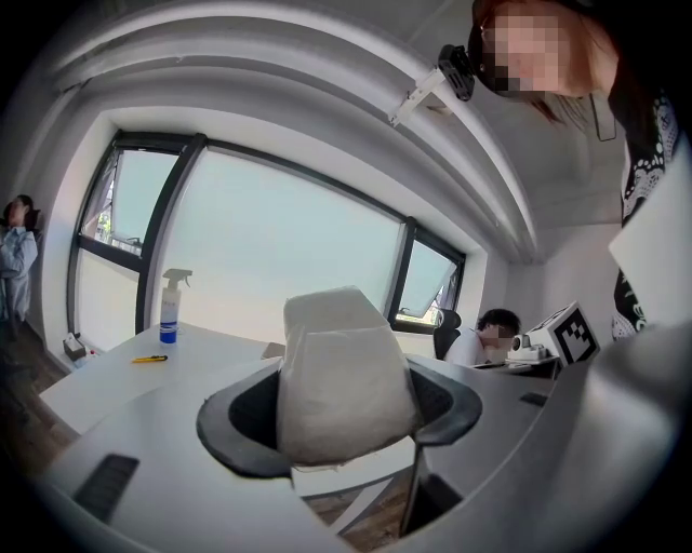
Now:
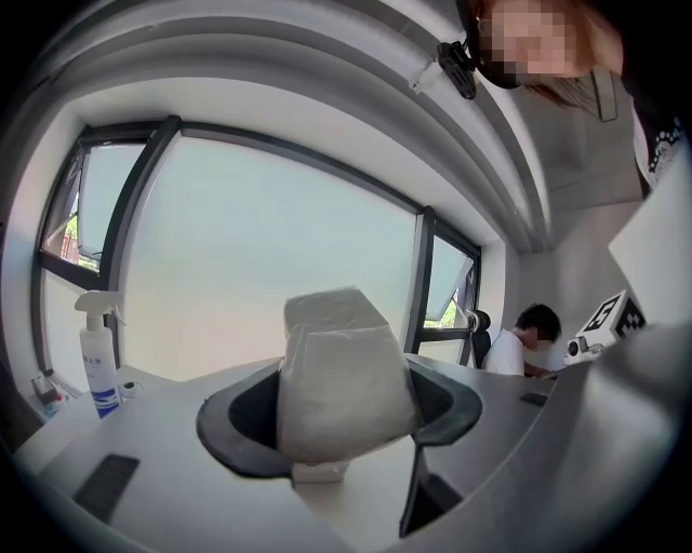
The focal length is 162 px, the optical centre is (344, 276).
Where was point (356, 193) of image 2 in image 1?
[347, 205]
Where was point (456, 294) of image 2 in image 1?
[439, 295]
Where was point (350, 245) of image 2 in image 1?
[338, 247]
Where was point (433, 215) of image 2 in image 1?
[414, 224]
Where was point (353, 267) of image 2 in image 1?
[338, 264]
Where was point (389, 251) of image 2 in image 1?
[372, 253]
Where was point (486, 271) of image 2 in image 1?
[467, 276]
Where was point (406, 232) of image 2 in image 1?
[389, 239]
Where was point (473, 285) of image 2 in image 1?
[454, 288]
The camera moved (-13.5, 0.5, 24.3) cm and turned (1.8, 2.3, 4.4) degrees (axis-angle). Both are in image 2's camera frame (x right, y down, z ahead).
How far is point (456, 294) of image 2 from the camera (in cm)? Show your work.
In image 1: (439, 295)
Lens distortion: too large to triangulate
Depth by eye ≈ 152.4 cm
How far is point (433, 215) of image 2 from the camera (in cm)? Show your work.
In image 1: (414, 224)
Lens distortion: too large to triangulate
Depth by eye ≈ 103.9 cm
